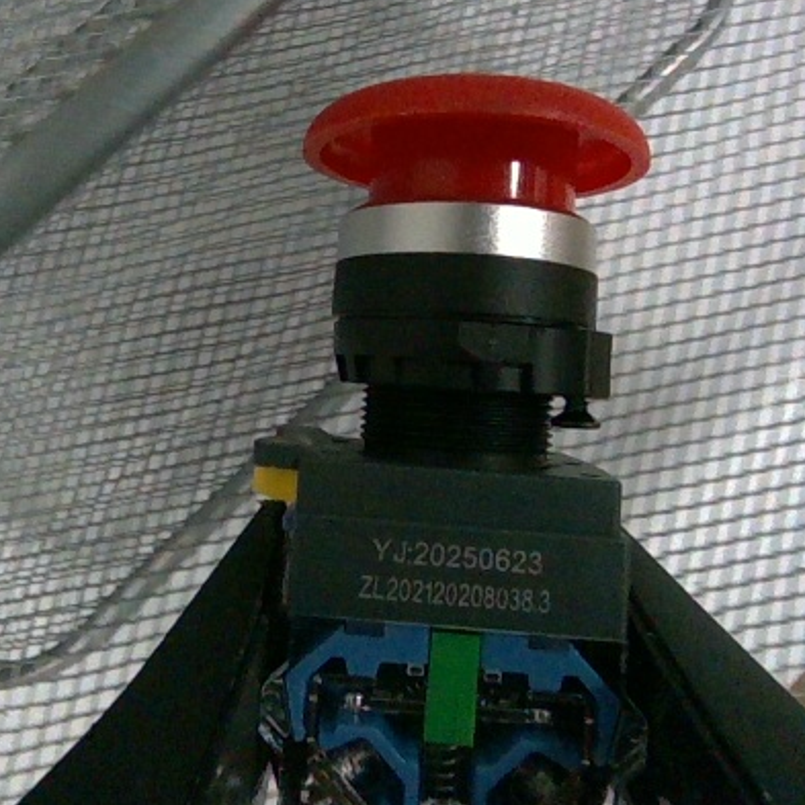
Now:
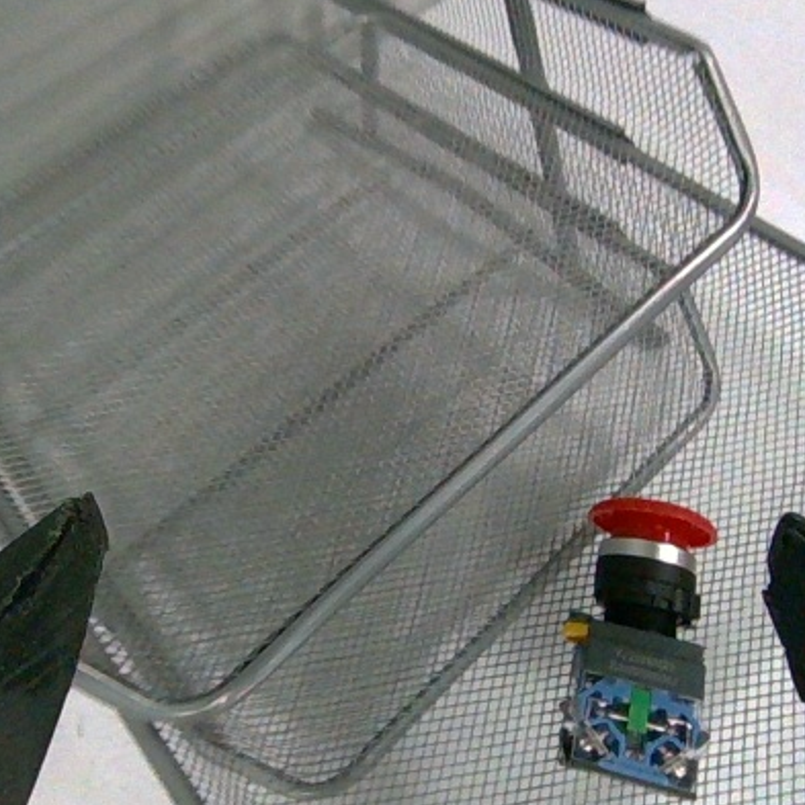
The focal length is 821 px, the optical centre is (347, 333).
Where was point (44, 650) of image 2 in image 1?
on the gripper
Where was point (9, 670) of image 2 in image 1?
on the gripper
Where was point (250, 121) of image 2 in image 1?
out of view
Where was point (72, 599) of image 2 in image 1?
on the gripper
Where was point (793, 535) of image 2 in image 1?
on the gripper
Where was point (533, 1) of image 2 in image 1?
out of view
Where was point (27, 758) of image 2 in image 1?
on the gripper
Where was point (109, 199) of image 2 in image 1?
out of view
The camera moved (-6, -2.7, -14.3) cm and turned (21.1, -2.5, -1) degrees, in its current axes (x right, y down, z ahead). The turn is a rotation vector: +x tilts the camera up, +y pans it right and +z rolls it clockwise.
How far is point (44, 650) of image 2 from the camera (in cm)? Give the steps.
Match in image 1: it moves with the camera, so can't triangulate
Estimated depth ≈ 8.5 cm
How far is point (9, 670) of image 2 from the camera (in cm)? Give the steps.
Match in image 1: it moves with the camera, so can't triangulate
Estimated depth ≈ 7.9 cm
